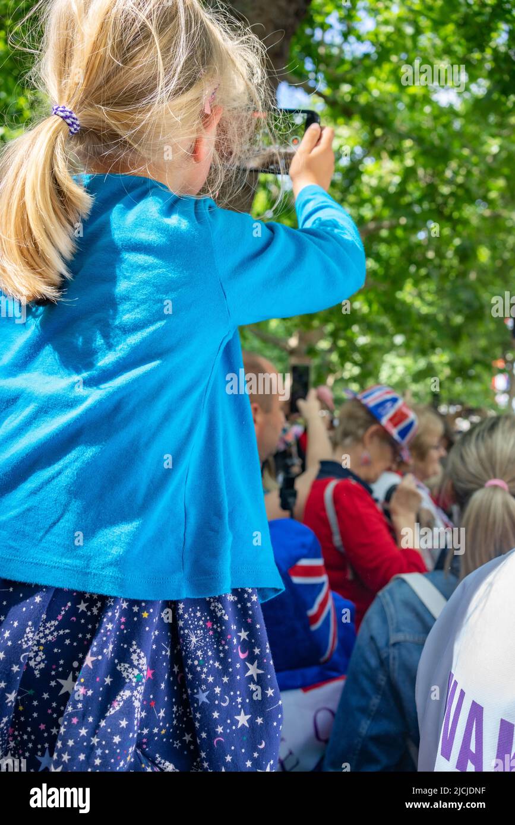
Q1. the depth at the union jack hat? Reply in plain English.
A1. I'd say 3.49m.

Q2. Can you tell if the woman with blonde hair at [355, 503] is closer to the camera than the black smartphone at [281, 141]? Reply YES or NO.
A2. NO

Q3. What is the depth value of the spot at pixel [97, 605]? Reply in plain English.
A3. 1.48m from the camera.

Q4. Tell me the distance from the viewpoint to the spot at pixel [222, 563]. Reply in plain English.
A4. Approximately 1.49m.

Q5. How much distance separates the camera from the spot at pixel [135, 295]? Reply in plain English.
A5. Maybe 1.48m.

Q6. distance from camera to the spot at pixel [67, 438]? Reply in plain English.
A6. It's roughly 1.47m from the lens.

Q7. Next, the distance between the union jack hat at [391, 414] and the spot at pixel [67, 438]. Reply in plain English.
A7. I'd say 2.11m.

